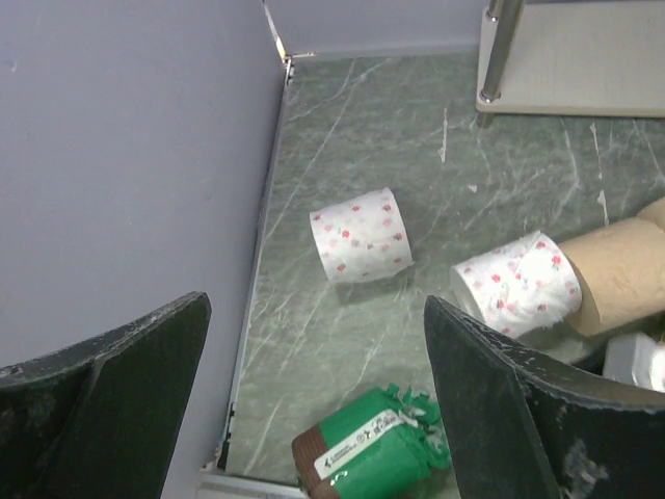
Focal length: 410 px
The white patterned roll at column 521, row 288: how far in front of the fingers, along the direction the hand points? Use cm.

18.5 cm.

Should the TCP slide left or right to align with the tan roll at column 617, row 260?

Right.

How far should you strafe to line up with the white patterned roll at column 521, row 288? Use cm.

Right: 21.1 cm.

How far is the tan roll at column 617, row 260 in front of your fingers, counting only the direction they point? Use cm.

20.6 cm.

